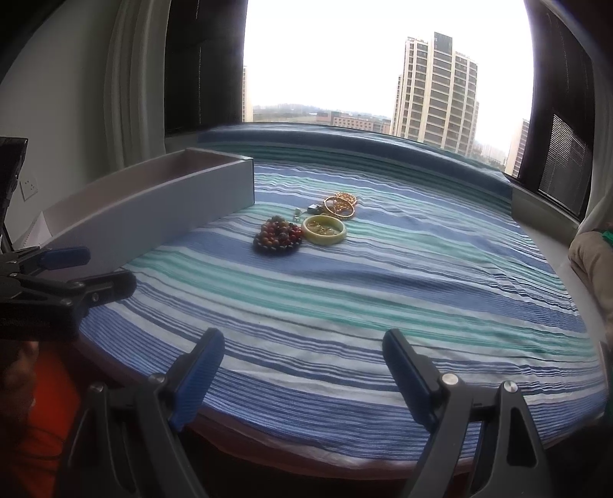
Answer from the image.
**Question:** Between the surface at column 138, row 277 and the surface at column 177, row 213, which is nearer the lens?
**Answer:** surface at column 138, row 277

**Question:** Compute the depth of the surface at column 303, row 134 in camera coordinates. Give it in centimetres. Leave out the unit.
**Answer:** 71.6

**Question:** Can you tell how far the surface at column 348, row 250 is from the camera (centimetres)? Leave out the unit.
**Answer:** 36.0

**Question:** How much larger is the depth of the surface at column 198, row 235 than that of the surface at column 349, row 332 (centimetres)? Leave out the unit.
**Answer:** 13.3

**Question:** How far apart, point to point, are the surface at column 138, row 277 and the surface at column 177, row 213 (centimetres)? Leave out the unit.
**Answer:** 12.8

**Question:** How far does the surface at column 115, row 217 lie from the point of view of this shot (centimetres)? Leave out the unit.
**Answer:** 26.2

